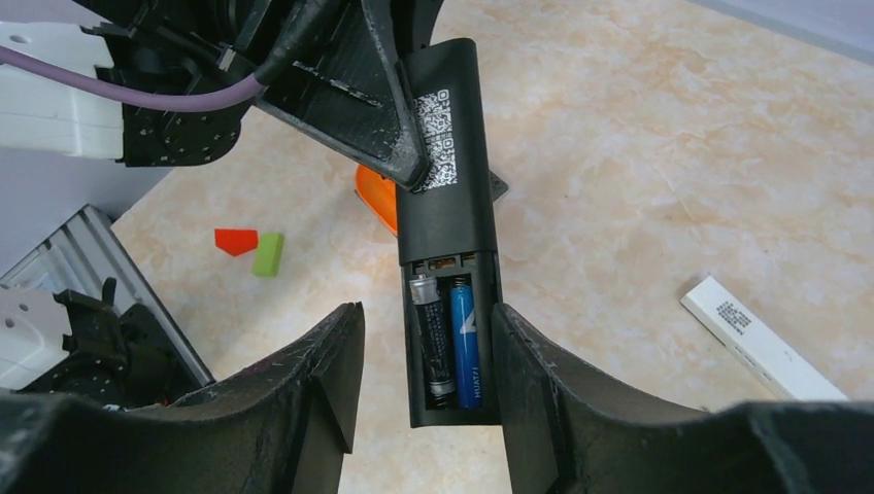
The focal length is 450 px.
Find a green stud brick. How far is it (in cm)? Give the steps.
Location: (268, 254)
Opposite edges: (264, 276), (272, 233)
Size in pixels = √((272 - 264)² + (276 - 233)²) = 44 px
True size ≈ 5.2 cm
Distance = focal length · true size / size in pixels = 450 · 5.2 / 44 = 53.2 cm
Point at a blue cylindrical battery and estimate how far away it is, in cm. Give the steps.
Location: (468, 386)
Opposite edges: (460, 278), (470, 407)
Size in pixels = √((470 - 460)² + (407 - 278)²) = 129 px
True size ≈ 4.5 cm
Distance = focal length · true size / size in pixels = 450 · 4.5 / 129 = 15.7 cm
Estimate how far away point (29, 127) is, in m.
0.226
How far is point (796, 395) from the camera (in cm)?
33.7
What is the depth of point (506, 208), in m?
0.482
